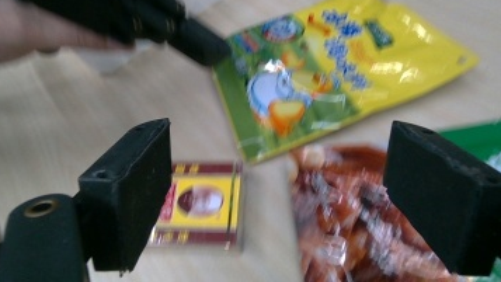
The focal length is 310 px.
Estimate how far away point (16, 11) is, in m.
0.171
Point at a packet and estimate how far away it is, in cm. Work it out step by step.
Location: (345, 56)
Edge pixels: (224, 107), (426, 23)
Size in pixels = sqrt((426 - 224)**2 + (107 - 23)**2) = 219 px
Physical size ~ 20.2 cm
Depth = focal length * physical size / size in pixels = 310 * 20.2 / 219 = 28.6 cm
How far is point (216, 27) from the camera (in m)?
0.345
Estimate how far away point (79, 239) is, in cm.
5.2
